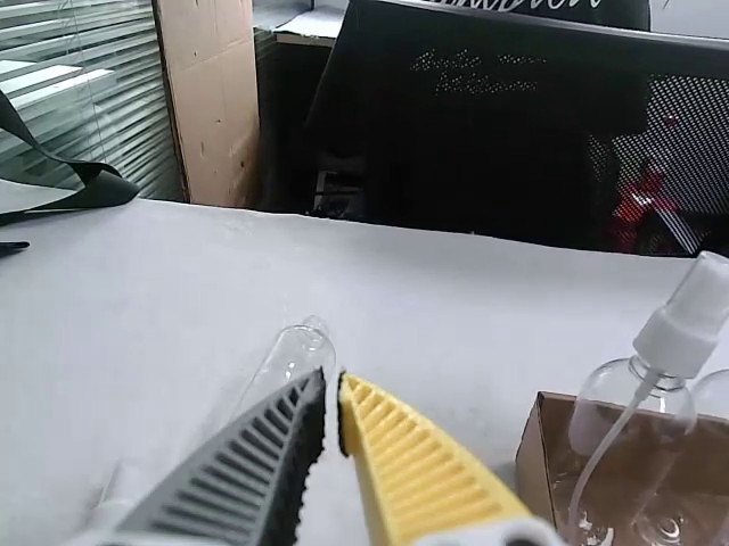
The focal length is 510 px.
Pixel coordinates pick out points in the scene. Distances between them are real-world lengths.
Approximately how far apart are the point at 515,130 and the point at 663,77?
13.2cm

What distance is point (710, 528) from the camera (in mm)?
241

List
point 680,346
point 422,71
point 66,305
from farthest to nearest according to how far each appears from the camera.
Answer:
point 422,71, point 66,305, point 680,346

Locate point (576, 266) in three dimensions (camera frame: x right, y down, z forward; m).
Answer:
(0.181, -0.006, 0.442)

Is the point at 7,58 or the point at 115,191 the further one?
the point at 7,58

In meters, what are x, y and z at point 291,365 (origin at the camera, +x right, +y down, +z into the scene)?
(-0.047, 0.058, 0.324)

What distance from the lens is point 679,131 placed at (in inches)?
19.56

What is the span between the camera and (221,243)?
17.47 inches

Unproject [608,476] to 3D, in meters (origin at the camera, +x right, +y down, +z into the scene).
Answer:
(0.106, 0.088, 0.225)

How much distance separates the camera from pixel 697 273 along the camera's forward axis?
0.174 m

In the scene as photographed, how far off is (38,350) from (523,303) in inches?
13.22

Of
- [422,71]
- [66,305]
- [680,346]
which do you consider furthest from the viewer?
[422,71]

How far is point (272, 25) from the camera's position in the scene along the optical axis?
61.24 inches

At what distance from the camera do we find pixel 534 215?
1.907ft

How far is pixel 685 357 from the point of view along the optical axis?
0.180 metres

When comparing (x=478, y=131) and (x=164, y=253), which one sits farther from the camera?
(x=478, y=131)

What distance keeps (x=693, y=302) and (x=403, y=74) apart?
392 millimetres

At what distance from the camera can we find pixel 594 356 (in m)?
0.350

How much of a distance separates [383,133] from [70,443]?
0.422 m

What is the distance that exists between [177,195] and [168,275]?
0.737 metres

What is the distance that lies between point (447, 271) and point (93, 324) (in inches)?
10.45

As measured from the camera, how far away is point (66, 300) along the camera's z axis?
0.367m
